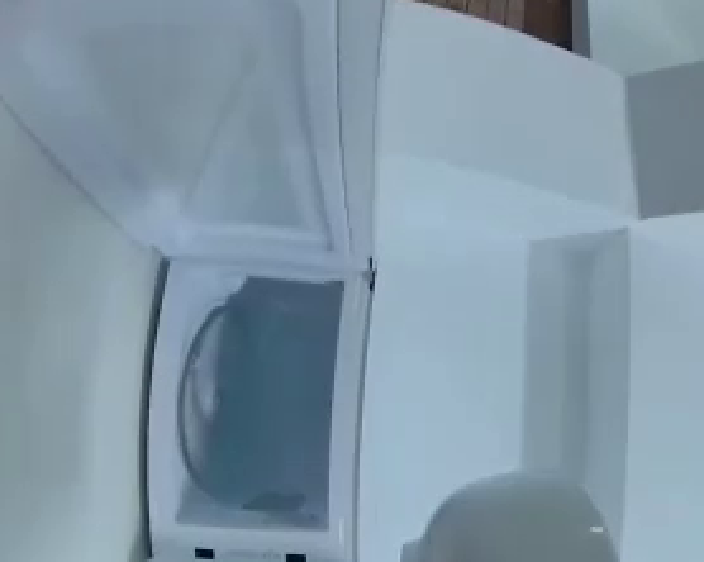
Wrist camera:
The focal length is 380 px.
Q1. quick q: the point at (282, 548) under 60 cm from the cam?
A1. yes

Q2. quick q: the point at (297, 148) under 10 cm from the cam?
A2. no

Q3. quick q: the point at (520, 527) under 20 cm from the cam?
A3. yes

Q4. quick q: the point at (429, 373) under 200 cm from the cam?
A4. yes

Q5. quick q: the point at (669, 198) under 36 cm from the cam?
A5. no

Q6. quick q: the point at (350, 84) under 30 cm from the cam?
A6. yes

